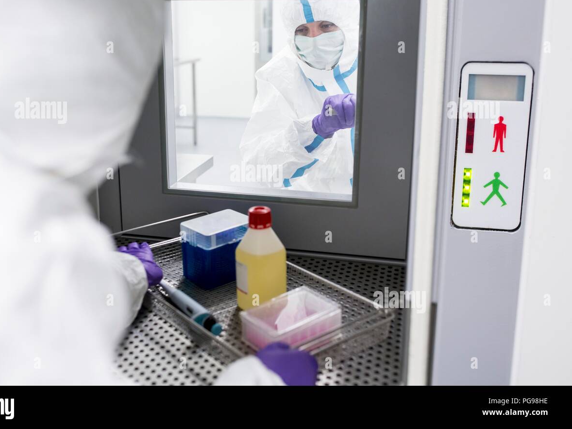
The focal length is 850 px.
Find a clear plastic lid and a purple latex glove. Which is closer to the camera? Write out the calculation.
Clear plastic lid: at (214, 229), depth ≈ 147.1 cm
Purple latex glove: at (289, 364), depth ≈ 119.5 cm
Comparison: 119.5 < 147.1
Answer: purple latex glove
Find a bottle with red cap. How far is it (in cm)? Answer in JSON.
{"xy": [260, 262], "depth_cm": 137.6}
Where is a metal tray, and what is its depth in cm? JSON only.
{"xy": [227, 313], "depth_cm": 139.6}
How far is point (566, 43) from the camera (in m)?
1.134
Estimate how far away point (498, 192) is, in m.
1.190
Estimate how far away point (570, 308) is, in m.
1.183
